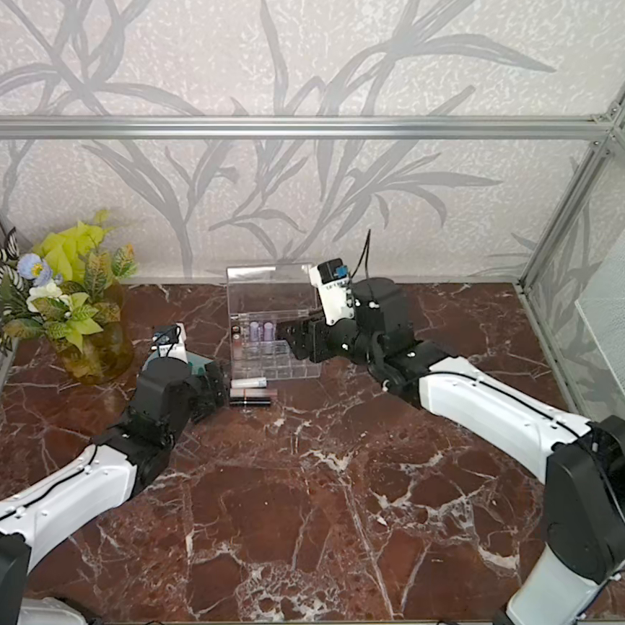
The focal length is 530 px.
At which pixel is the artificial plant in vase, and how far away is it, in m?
(65, 290), 0.905 m
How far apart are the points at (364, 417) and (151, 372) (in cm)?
50.2
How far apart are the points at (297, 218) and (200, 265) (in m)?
0.256
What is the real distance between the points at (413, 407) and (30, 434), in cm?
70.2
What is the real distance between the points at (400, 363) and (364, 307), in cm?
8.5
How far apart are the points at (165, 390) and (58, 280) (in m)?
0.381
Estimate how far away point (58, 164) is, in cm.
104.0
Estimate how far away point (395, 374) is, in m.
0.659
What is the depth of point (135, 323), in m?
1.163
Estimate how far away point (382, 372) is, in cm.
67.0
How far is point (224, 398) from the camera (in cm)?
80.2
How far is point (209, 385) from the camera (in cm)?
77.6
